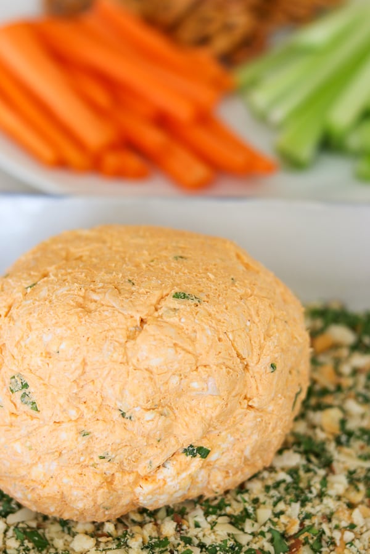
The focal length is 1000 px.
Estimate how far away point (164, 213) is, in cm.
37.3
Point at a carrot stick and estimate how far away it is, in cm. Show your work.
Position in the image: (113, 66)
Opposite edges: (40, 23), (194, 115)
Span in pixels = sqrt((194 - 40)**2 + (115 - 23)**2) = 179 px
Real span ~ 8.0 cm
Depth = focal length * real span / span in pixels = 1000 * 8.0 / 179 = 44.7 cm
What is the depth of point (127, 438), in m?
0.287
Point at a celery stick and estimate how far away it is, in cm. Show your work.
Position in the image: (309, 122)
Opposite edges: (287, 159), (346, 66)
Span in pixels = sqrt((346 - 287)**2 + (159 - 66)**2) = 110 px
Real span ~ 5.0 cm
Depth = focal length * real span / span in pixels = 1000 * 5.0 / 110 = 45.5 cm
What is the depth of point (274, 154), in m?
0.453
